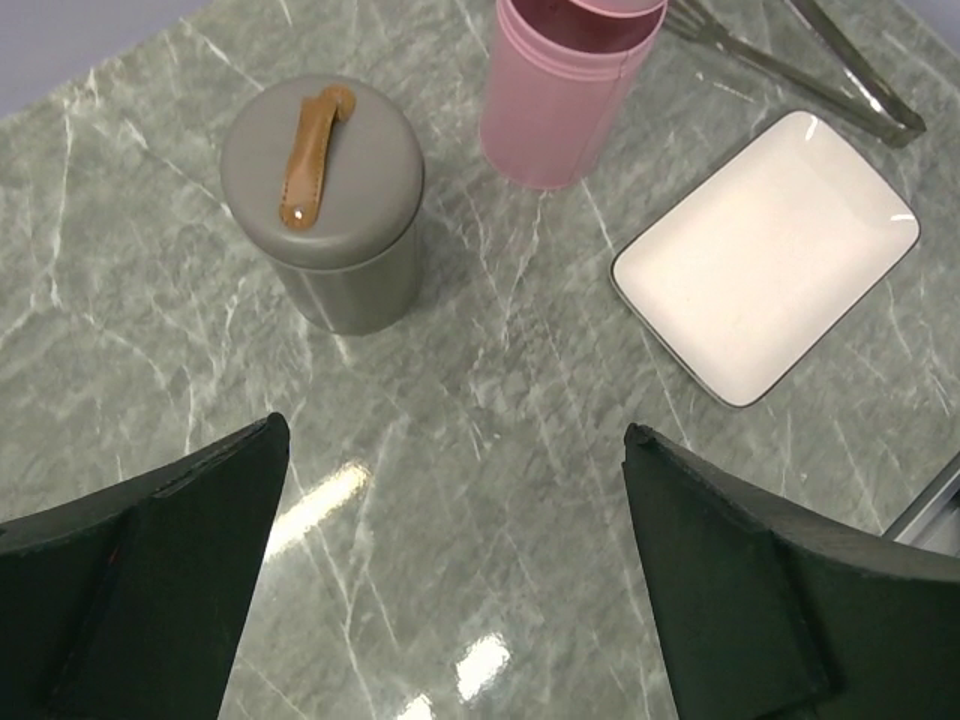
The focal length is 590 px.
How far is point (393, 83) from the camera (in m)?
0.51
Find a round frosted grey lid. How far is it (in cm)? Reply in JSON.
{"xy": [375, 158], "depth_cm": 30.8}
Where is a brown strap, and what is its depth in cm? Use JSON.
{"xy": [335, 104], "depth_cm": 30.0}
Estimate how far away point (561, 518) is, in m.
0.44
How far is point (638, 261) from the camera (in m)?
0.46
